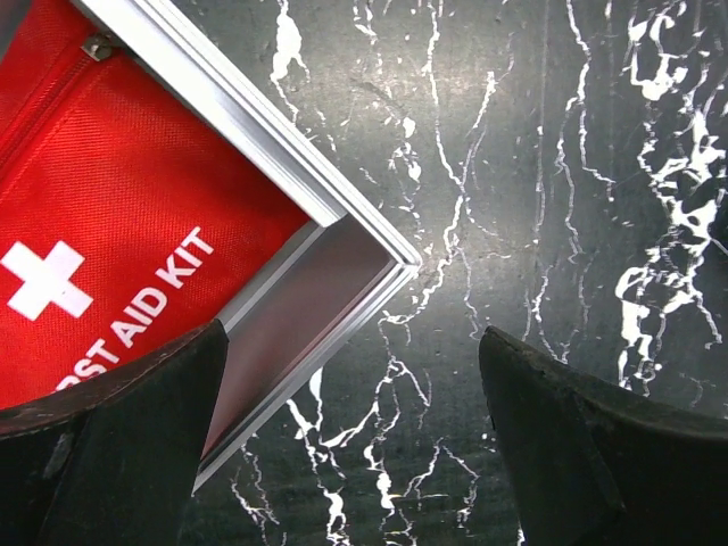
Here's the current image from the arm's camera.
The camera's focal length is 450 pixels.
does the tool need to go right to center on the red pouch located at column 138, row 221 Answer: no
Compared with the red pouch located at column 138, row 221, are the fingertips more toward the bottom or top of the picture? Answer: Bottom.
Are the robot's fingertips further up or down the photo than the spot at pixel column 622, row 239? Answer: Down.
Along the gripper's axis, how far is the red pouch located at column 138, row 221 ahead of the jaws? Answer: Approximately 5.8 centimeters.
